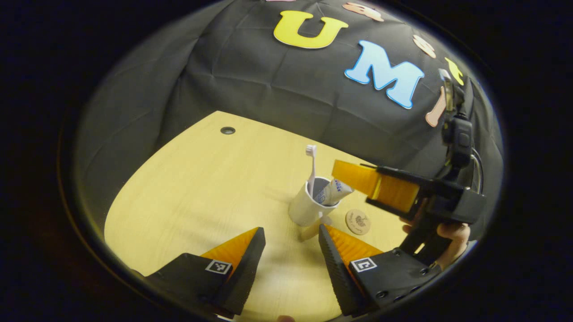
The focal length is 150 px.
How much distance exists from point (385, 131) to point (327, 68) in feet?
1.43

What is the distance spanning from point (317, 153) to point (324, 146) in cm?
10.9

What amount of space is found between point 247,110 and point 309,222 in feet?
2.06

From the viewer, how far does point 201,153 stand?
38.1cm

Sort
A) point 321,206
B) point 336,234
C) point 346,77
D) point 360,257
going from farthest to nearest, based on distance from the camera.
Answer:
point 346,77 > point 321,206 > point 336,234 > point 360,257

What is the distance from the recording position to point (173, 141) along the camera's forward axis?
1.222 ft

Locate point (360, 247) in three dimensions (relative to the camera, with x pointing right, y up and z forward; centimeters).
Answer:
(6.0, -7.8, 8.8)

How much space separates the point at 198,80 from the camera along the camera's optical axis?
526 mm

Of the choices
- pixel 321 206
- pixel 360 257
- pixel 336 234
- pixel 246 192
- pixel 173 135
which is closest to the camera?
pixel 360 257

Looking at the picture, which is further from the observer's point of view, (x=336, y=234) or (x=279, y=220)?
(x=279, y=220)

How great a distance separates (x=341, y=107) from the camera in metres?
0.59

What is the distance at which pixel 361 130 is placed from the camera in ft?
2.06

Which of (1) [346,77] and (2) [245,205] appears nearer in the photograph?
(2) [245,205]

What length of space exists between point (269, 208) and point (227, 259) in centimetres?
24.5

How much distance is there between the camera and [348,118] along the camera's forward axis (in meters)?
0.61

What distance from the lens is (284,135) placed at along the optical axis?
24.74 inches

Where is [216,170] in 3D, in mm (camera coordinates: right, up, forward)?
(-191, -17, 355)

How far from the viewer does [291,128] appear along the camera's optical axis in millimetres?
686

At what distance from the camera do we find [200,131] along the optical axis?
462 millimetres

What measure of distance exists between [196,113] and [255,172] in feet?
2.08

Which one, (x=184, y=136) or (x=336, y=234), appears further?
(x=184, y=136)

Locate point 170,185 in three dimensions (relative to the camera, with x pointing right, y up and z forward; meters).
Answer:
(-0.289, -0.057, 0.263)

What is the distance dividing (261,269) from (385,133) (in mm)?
776
